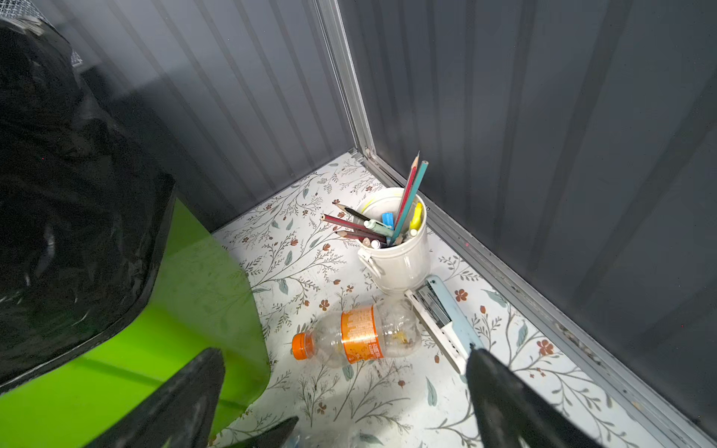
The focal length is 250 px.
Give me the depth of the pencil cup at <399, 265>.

approx. 30.4 cm

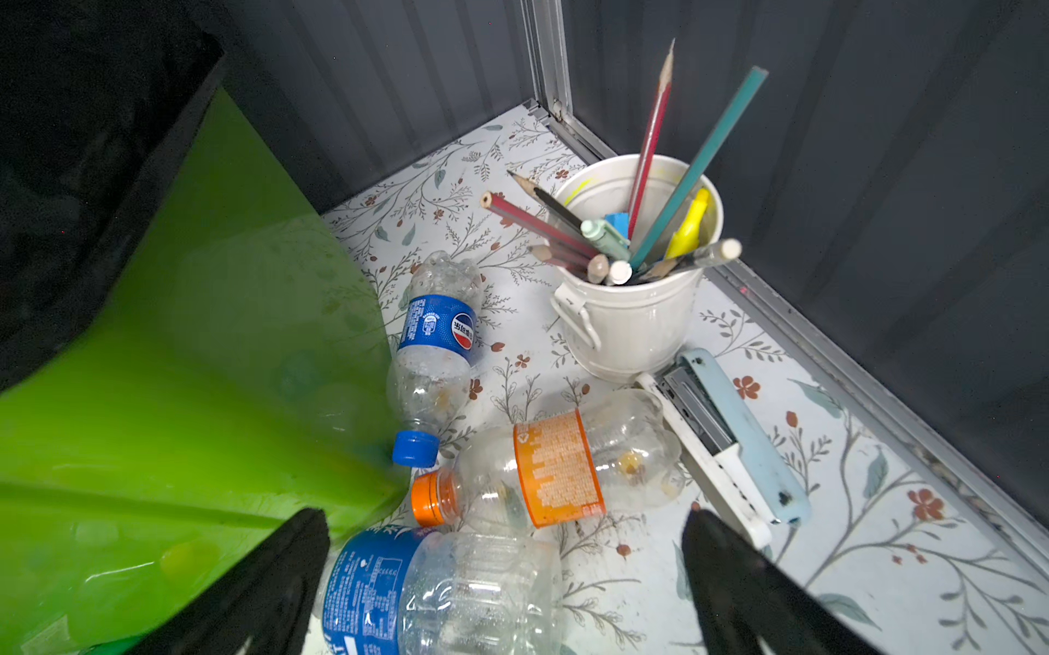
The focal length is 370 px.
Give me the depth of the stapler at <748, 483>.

approx. 20.0 cm

